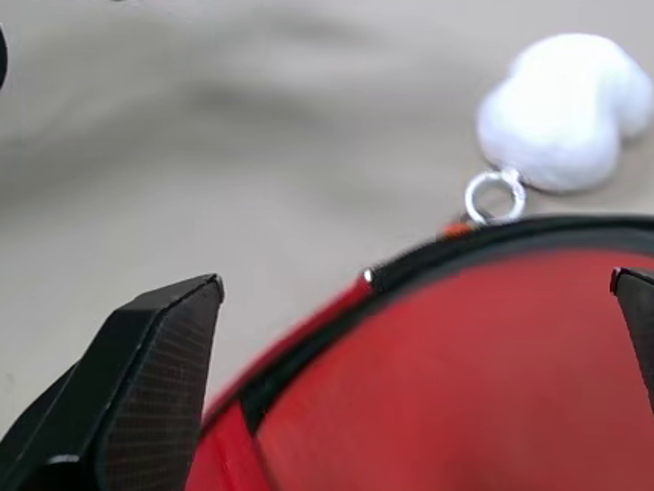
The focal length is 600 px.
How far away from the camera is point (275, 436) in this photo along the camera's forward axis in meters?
0.17

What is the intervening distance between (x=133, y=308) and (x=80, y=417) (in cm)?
2.1

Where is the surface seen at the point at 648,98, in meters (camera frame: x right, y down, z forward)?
(0.137, -0.063, 0.249)

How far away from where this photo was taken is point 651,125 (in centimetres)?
27.6

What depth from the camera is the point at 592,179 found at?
244mm

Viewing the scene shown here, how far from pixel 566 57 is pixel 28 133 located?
27.4 centimetres

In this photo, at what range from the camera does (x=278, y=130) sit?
0.30 metres

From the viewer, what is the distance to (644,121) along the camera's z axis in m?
0.25

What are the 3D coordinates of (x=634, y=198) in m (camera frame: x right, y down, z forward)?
(0.128, -0.019, 0.243)

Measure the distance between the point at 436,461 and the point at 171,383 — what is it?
0.275ft

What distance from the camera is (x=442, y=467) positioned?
0.460ft

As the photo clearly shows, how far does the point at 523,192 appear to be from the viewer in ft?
0.82

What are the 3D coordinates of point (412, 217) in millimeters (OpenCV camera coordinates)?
(36, -12, 249)

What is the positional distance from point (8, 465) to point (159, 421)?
0.73 inches

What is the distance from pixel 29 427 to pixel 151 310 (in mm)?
21

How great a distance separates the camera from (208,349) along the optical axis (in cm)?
10.0

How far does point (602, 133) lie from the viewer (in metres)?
0.24
